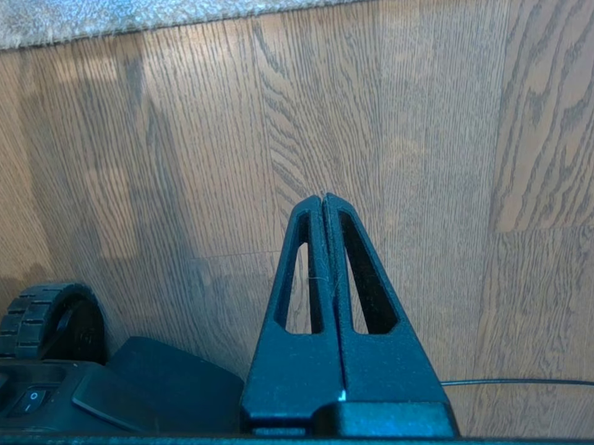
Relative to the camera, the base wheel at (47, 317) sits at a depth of 444 mm.
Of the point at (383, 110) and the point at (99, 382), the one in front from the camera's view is the point at (99, 382).
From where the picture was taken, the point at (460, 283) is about 512 mm away.
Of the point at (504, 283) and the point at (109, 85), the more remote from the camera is the point at (504, 283).
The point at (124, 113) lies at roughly 442 mm from the camera.
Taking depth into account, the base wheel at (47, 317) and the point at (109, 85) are 270 mm apart.
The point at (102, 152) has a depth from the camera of 462 mm.
